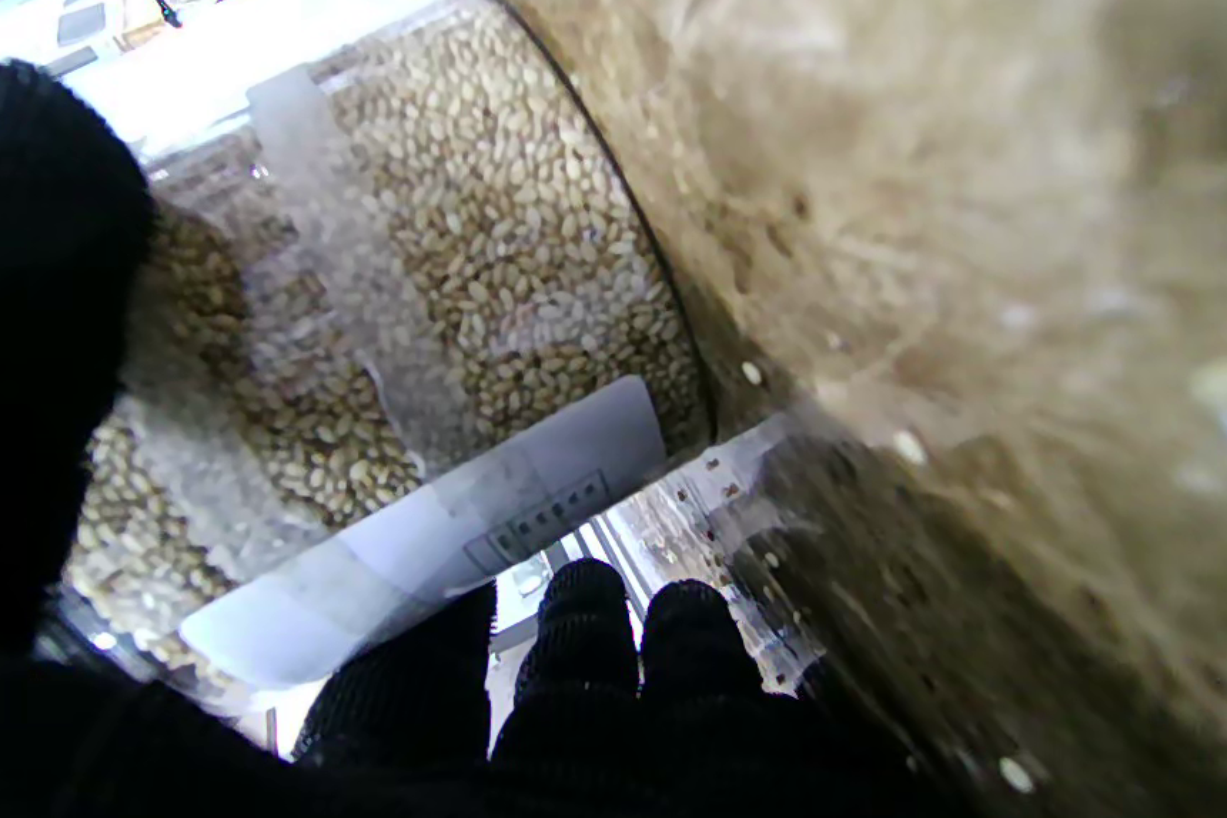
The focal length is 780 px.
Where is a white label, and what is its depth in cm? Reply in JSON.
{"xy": [472, 510], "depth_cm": 9.0}
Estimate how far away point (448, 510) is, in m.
0.089
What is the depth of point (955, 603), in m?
0.064
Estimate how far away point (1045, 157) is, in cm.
3.5
